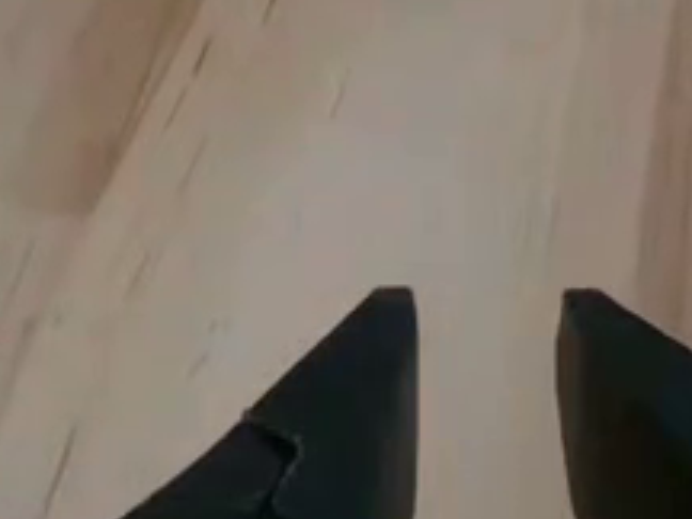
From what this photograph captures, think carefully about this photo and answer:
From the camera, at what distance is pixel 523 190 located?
216mm

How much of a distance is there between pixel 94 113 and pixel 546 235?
0.329ft

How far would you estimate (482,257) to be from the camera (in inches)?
8.27

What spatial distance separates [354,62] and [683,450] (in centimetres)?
16.8

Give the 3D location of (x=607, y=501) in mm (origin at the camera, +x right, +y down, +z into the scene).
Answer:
(23, 21, 95)

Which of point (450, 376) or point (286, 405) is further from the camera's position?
point (450, 376)

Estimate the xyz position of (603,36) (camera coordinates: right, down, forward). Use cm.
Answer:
(6.0, -5.1, 23.3)

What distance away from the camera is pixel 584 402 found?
100mm

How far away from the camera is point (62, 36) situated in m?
0.236

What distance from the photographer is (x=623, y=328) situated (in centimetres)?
9.6

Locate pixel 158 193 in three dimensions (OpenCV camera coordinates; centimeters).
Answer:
(-3.8, -1.4, 21.8)

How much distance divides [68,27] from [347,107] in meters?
0.067

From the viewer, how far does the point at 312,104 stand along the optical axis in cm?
22.7

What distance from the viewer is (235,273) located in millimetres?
210

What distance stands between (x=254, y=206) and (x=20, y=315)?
5.0 cm

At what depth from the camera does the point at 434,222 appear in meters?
0.214

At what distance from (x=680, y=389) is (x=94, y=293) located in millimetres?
147

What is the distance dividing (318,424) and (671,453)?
2.6 centimetres

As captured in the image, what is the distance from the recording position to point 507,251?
0.211 m

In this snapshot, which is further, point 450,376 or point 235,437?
point 450,376
